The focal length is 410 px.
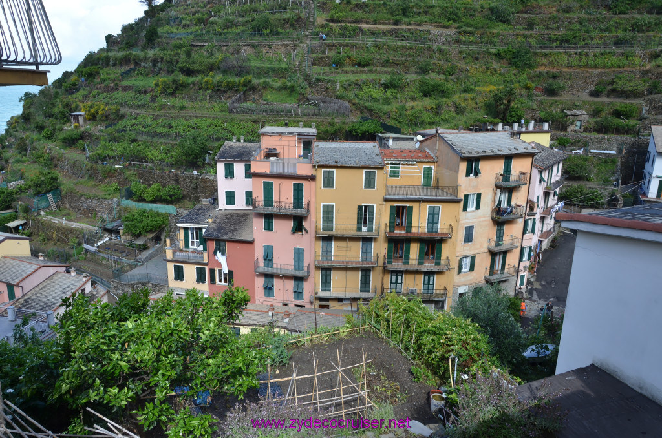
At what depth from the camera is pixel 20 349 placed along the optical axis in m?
9.27

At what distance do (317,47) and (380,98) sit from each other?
13.2 metres

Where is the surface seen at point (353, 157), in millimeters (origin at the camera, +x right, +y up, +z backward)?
(1122, 3073, -20781)

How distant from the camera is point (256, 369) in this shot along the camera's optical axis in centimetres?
803

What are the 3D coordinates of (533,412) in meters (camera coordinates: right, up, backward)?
(2.69, -2.58, -5.51)

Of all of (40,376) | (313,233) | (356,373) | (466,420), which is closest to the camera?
(466,420)

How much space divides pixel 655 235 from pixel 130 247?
107 feet

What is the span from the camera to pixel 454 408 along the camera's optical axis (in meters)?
6.88

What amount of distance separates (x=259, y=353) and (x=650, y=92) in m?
50.3

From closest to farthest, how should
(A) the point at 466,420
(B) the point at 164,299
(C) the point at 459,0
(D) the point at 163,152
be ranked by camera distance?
(A) the point at 466,420 → (B) the point at 164,299 → (D) the point at 163,152 → (C) the point at 459,0

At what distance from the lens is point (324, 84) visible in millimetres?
44000

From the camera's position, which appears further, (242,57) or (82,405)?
(242,57)

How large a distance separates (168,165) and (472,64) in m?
36.1

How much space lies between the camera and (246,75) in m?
47.0

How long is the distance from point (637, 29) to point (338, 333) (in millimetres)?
56454

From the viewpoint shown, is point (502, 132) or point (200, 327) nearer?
point (200, 327)

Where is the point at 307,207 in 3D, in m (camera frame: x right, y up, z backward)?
(-1.20, 0.61, -21.09)

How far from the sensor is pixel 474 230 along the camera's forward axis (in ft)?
72.3

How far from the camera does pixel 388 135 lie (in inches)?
1118

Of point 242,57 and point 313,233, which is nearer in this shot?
point 313,233

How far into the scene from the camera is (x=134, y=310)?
9.41 metres

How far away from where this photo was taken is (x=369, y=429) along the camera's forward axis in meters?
8.36

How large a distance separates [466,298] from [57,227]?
114 feet
